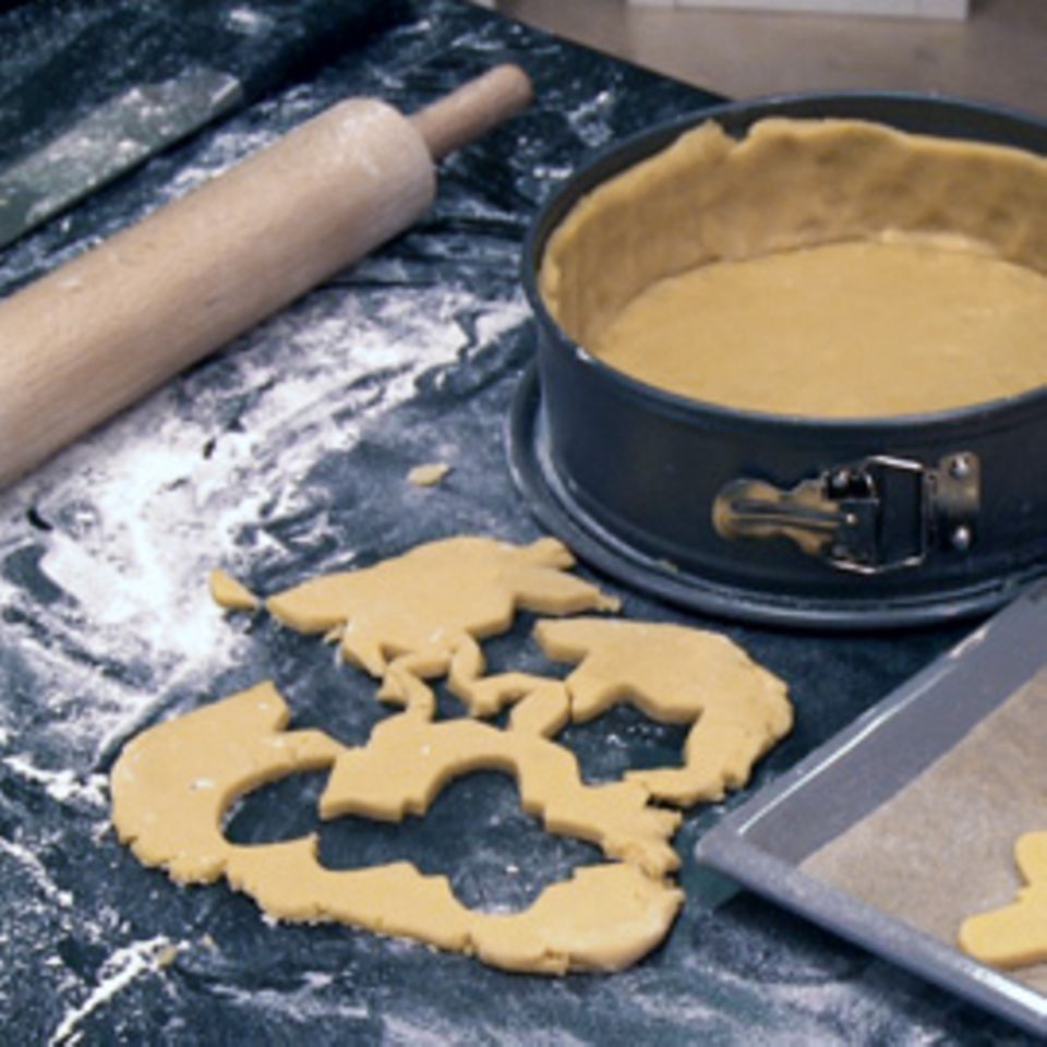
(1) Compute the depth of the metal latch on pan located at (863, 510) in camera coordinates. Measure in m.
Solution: I'd say 1.171 m.
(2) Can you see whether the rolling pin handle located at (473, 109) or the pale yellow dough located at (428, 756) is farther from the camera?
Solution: Looks like the rolling pin handle.
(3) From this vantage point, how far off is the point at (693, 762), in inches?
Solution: Roughly 45.1 in.
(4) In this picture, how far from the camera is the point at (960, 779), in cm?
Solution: Looks like 112.6 cm.
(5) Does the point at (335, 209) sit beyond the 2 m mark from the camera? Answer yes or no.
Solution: No
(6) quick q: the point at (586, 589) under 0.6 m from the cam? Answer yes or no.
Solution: No
